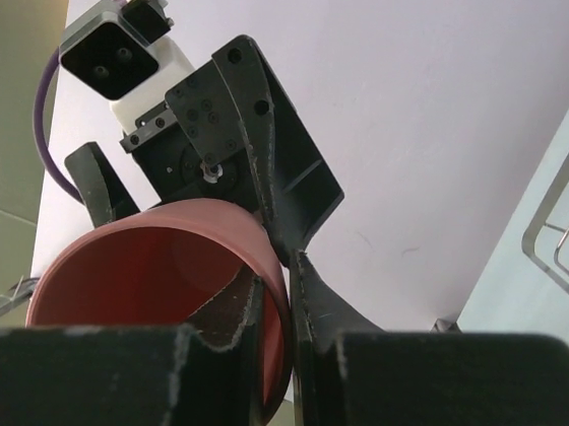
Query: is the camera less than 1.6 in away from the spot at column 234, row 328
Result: No.
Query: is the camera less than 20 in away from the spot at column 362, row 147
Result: No.
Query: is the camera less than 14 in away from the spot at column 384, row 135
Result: No.
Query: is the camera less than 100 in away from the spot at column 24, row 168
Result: Yes.
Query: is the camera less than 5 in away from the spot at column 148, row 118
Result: No.
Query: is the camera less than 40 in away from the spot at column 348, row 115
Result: Yes.
